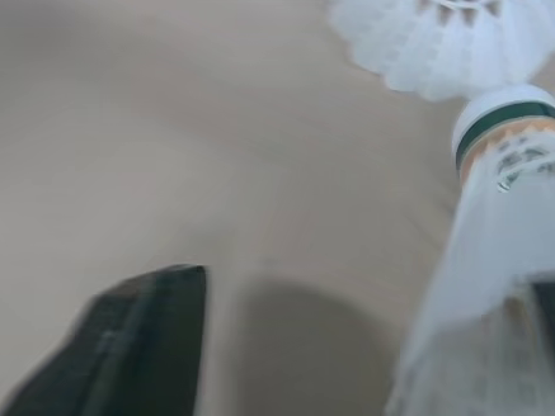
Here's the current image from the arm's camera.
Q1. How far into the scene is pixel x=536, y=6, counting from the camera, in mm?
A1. Roughly 141 mm

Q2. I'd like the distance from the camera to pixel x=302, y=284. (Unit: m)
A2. Roughly 0.114 m

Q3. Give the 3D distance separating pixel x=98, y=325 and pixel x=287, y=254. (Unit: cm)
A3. Roughly 5.6 cm

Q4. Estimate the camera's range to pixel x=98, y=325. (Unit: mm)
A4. Roughly 71 mm

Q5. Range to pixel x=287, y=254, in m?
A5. Roughly 0.119 m

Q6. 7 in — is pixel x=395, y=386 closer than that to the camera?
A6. Yes

